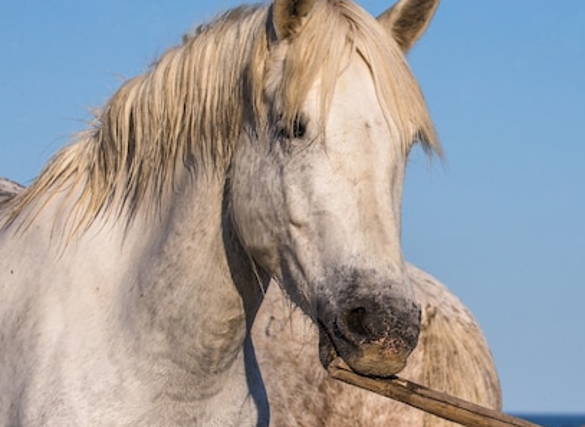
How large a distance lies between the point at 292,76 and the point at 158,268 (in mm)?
990

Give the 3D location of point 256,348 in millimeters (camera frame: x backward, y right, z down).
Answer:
(-10430, -131, 492)

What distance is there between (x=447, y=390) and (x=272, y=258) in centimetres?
308

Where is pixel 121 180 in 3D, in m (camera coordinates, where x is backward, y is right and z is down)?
(-8.24, -0.49, -0.10)

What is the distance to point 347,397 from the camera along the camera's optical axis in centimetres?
1036

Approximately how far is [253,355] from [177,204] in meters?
0.80

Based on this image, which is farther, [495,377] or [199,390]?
[495,377]

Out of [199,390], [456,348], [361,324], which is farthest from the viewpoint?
[456,348]

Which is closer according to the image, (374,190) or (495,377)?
(374,190)

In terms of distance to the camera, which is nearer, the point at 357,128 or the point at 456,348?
the point at 357,128

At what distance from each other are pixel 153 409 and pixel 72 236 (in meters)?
0.67

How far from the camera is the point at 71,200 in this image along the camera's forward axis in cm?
843

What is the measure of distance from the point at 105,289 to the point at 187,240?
0.36 m

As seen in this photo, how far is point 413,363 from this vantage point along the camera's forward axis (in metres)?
10.3

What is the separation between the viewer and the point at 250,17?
768 cm

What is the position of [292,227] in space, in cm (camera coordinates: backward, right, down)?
(-709, 0, 4)

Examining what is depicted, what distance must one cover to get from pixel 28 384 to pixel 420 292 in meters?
2.99

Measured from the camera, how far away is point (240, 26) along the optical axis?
7676 millimetres

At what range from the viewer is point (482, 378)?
34.3 feet

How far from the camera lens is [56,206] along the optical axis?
8.50 metres

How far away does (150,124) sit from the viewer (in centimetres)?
799

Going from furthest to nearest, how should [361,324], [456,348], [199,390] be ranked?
[456,348], [199,390], [361,324]

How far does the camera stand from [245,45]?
7.56 meters
